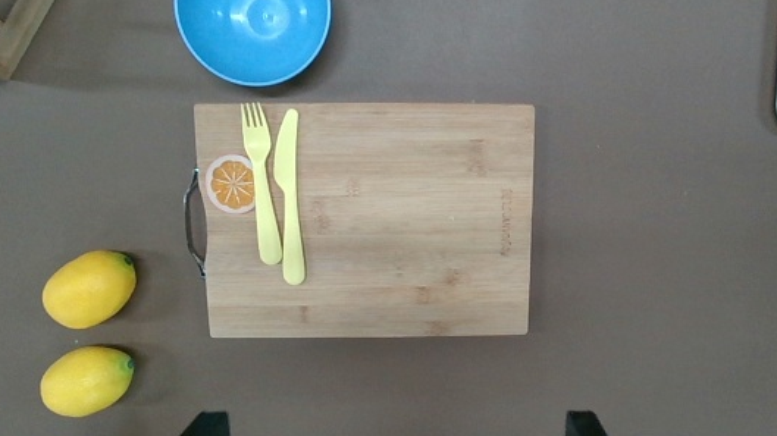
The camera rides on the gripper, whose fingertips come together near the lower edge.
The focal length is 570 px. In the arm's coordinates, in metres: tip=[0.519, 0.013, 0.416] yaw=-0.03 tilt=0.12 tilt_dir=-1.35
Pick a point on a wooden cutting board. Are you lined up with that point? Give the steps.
Wooden cutting board: pixel (416, 191)
Going straight down, the gripper lands at: (411, 188)
Offset right in the picture ≈ 0.004 m
Offset up in the picture ≈ -0.003 m
Picture right, in the arm's axes = (cos(yaw), sin(yaw)) = (cos(-0.03), sin(-0.03)) = (1.000, -0.030)
Picture up, in the arm's axes = (-sin(yaw), cos(yaw)) = (0.030, 1.000)
Move = offset right * picture right + offset up * picture up = 0.004 * (1.000, -0.030) + (-0.003) * (0.030, 1.000) = (0.004, -0.003) m
Target = tip + move = (0.519, 0.013) + (0.004, -0.003) = (0.523, 0.010) m
Distance to move = sqrt(0.004^2 + (-0.003)^2) = 0.005 m
Lined up (within 0.02 m)? 0.005 < 0.02, so yes
